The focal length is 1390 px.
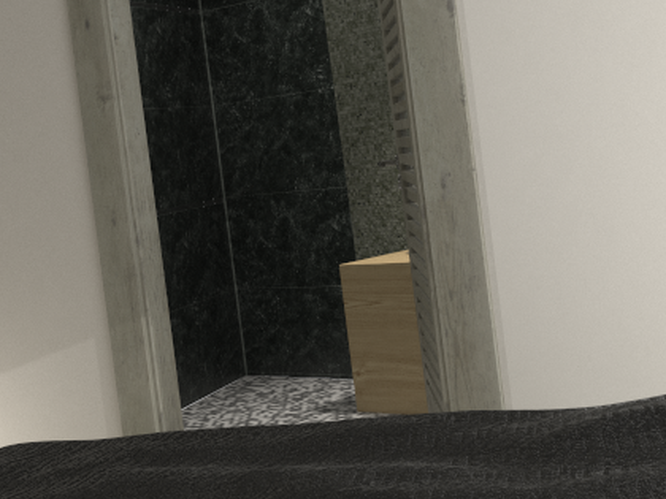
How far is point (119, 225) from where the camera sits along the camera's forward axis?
5.02 metres

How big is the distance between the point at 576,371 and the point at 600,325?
0.54 feet

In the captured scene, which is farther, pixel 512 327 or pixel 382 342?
pixel 382 342

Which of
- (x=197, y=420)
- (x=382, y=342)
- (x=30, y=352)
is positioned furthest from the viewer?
(x=197, y=420)

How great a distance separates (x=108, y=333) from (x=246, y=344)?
10.9 feet

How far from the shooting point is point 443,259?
14.5 feet

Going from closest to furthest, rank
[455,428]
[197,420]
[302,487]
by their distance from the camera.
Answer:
[302,487]
[455,428]
[197,420]

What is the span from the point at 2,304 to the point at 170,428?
0.82 metres

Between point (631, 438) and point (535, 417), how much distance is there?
0.35 m

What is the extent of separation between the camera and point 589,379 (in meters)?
4.30

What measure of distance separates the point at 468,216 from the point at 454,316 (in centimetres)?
33

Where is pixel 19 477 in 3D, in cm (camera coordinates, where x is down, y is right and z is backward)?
(42, -58, -270)

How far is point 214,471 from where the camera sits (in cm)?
250

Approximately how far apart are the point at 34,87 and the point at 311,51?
276cm

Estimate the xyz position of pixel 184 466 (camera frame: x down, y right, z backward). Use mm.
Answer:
(395, -267, -2607)

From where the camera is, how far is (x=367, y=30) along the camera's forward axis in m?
7.35

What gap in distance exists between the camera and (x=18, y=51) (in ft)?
16.9

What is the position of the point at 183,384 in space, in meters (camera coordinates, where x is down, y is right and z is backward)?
(0.72, -0.80, -7.67)

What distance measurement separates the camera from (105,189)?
16.5 feet

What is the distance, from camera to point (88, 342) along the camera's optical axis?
5173 millimetres

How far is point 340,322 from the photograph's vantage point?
7.83 m

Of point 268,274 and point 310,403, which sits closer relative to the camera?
point 310,403

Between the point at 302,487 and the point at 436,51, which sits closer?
the point at 302,487
